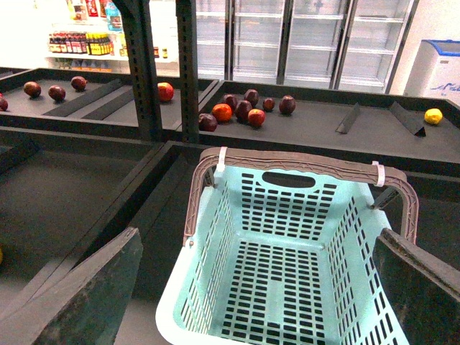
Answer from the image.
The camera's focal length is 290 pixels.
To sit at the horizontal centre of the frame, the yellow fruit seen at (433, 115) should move left.
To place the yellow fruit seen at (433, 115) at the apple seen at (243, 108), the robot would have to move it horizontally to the left in the image.
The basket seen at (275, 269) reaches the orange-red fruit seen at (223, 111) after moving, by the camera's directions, 121mm to the left, 467mm up and 647mm forward.
